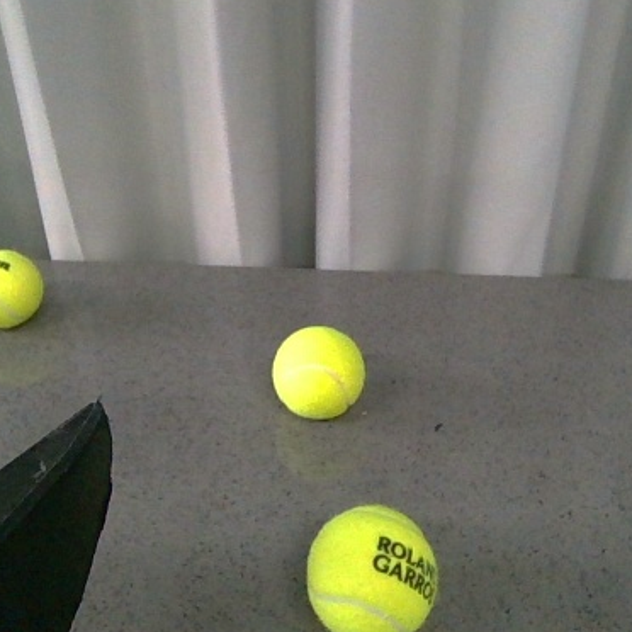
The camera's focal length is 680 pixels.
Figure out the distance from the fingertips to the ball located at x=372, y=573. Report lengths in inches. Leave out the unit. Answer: 10.3
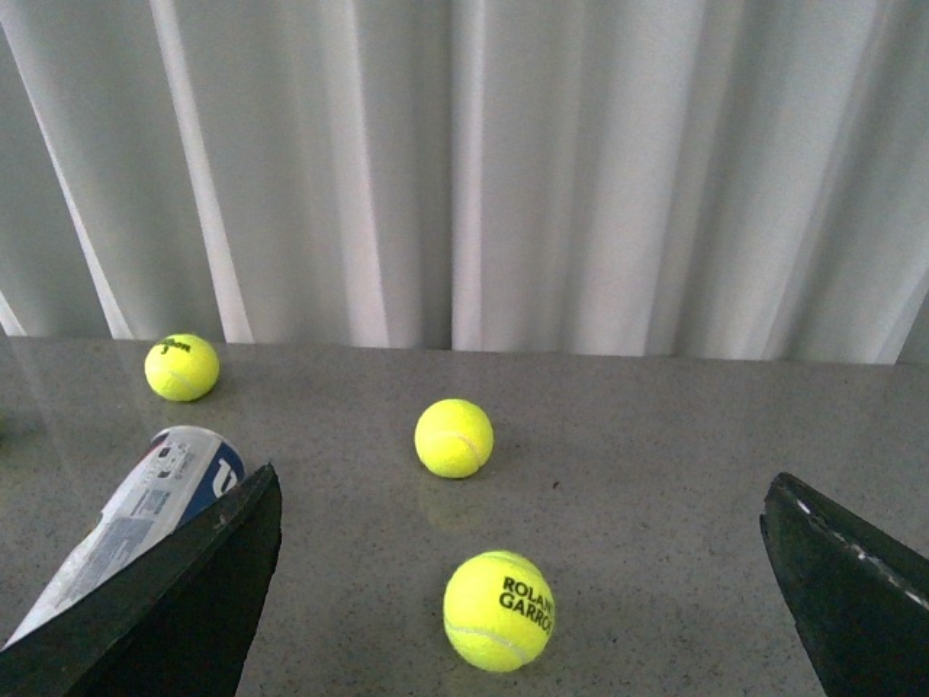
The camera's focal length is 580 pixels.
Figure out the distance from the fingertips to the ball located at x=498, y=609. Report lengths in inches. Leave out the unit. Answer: 10.3
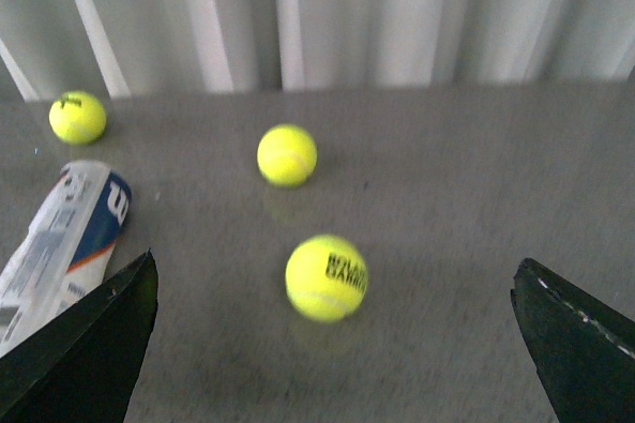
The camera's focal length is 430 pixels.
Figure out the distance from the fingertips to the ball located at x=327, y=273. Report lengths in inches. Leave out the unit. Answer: 9.5
